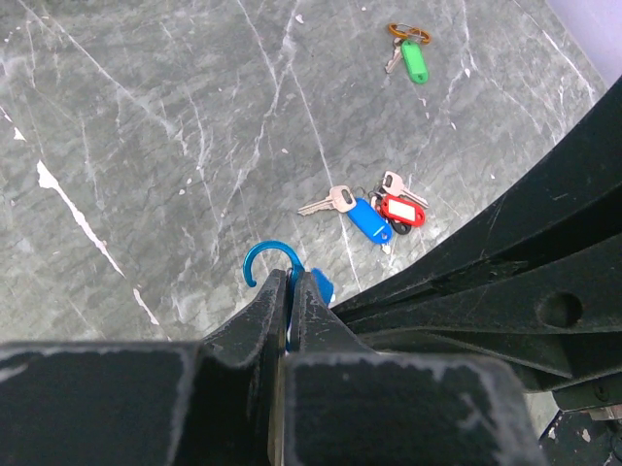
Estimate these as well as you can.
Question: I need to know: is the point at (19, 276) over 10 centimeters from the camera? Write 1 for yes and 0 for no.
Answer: 1

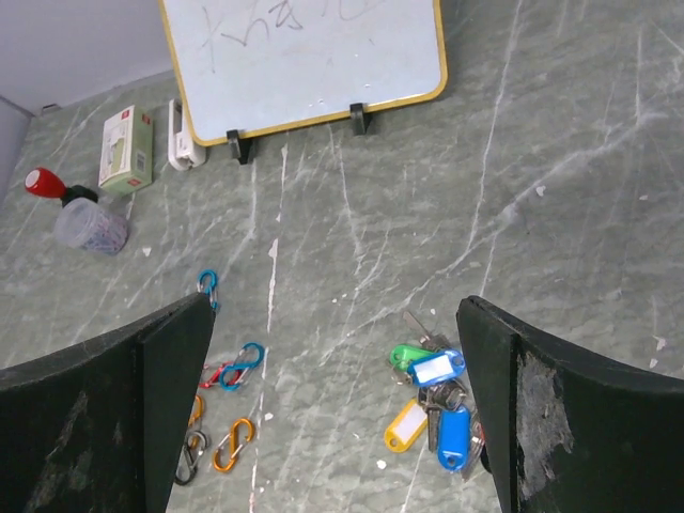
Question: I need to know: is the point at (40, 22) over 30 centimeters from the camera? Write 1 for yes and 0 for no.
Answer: 1

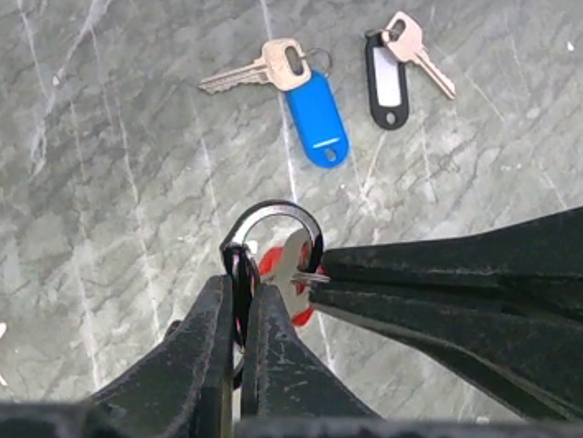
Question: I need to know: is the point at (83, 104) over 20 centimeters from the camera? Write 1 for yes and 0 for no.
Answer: 1

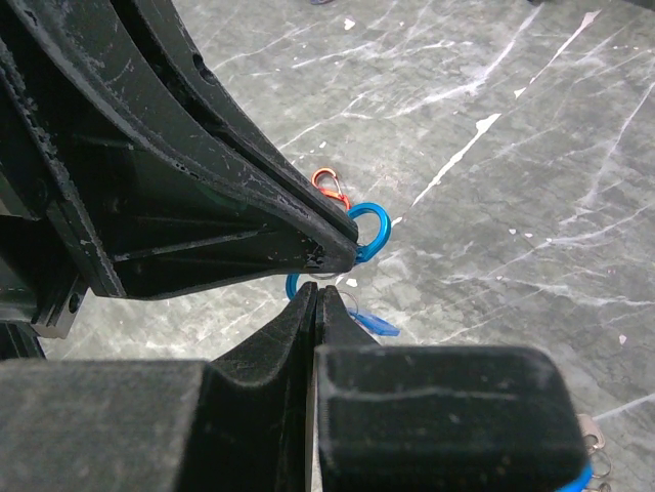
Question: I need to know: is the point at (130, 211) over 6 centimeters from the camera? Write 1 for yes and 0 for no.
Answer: 1

